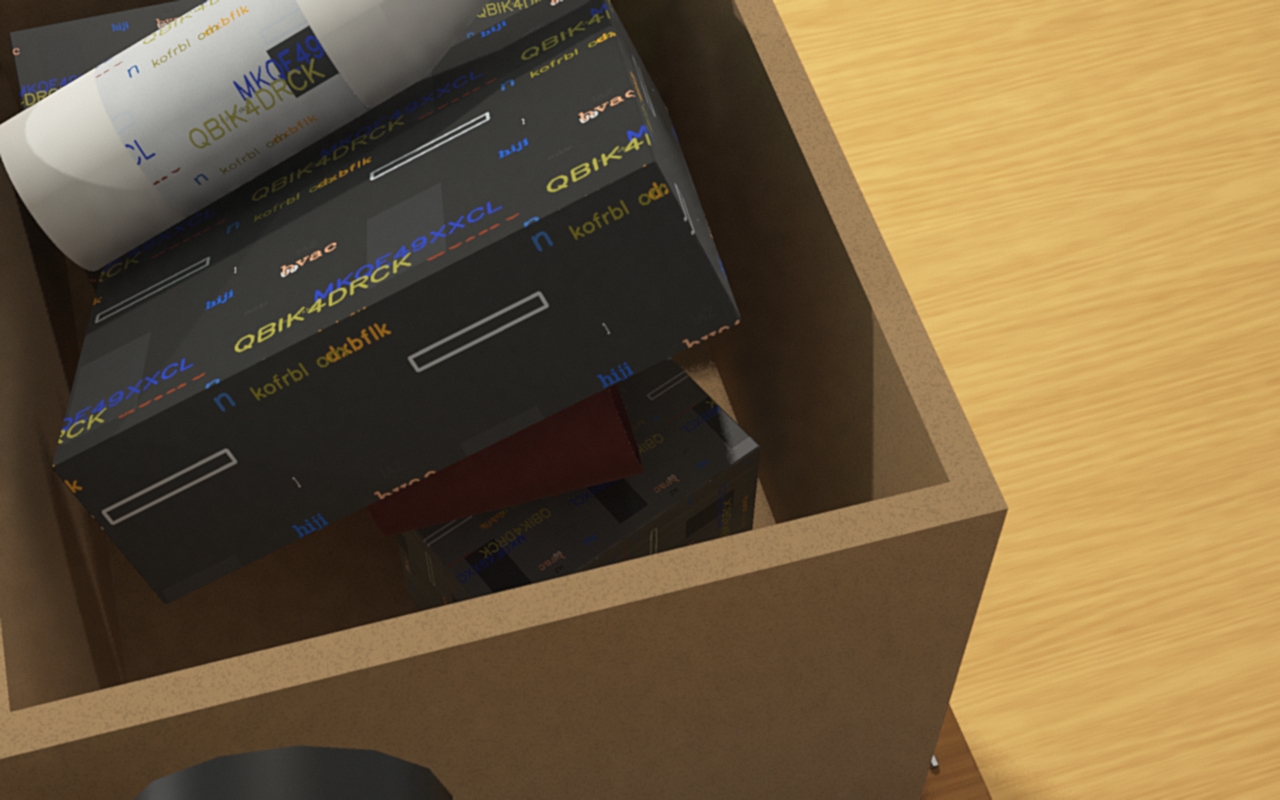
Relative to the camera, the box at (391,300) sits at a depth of fifty-seven centimetres.
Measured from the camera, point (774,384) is seventy-five centimetres away.
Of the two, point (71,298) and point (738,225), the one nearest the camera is point (738,225).
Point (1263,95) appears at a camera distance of two hundred seven centimetres.
